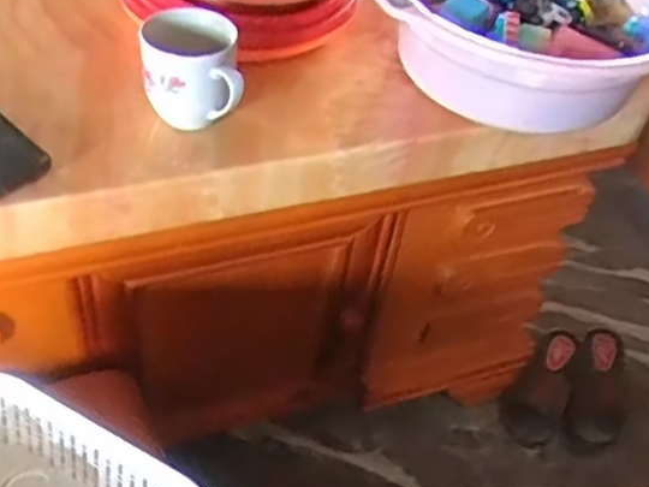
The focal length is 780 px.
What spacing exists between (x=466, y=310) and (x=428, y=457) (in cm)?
22.7

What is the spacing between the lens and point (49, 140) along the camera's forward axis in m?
0.627

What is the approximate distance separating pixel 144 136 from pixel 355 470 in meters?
0.600

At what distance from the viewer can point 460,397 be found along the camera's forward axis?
108.7cm

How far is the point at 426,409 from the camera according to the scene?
1.094 m

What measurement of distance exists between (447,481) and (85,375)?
529 millimetres

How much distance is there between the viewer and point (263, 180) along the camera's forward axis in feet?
2.168

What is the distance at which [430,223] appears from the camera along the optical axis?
83.1 cm

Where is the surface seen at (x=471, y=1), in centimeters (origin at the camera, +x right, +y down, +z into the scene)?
(13.1, -21.5, 70.2)

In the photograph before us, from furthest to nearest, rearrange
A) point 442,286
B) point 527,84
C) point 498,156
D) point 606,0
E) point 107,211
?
1. point 442,286
2. point 606,0
3. point 498,156
4. point 527,84
5. point 107,211

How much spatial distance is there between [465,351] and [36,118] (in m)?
0.630

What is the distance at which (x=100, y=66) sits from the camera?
0.720 m

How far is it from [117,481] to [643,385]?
868mm

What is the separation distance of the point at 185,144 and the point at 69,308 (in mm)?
203

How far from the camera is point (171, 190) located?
0.625 meters

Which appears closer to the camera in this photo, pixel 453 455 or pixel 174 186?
pixel 174 186

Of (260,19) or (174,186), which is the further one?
(260,19)

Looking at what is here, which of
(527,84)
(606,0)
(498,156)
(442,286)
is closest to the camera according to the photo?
(527,84)

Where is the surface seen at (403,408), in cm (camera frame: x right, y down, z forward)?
(10.9, 22.8, 108.4)

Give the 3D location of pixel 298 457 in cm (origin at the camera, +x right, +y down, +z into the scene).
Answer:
(-3.6, 29.5, 107.1)

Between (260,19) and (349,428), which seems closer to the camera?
(260,19)

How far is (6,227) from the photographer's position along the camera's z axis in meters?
0.592

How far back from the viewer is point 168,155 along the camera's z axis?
2.157ft
